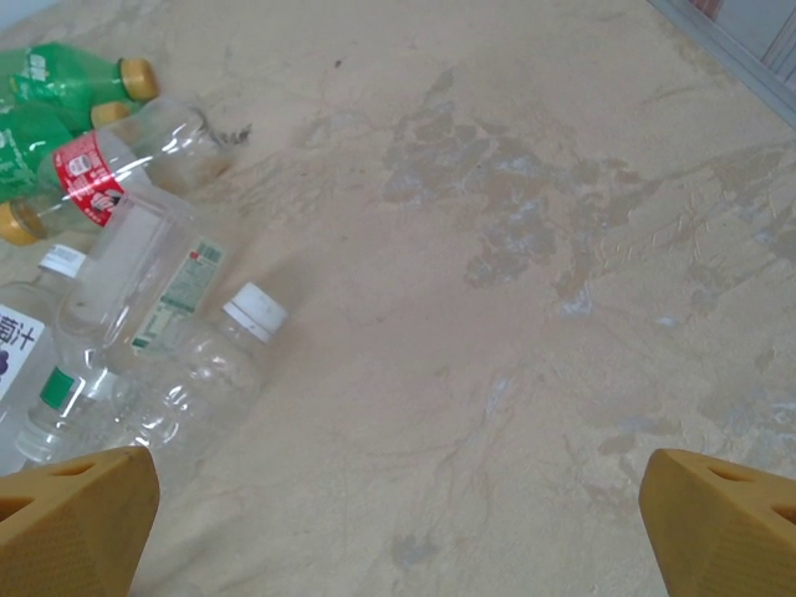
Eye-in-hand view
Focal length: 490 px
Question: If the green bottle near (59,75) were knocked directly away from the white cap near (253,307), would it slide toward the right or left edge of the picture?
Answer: left

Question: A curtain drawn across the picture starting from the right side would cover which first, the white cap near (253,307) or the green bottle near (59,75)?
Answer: the white cap

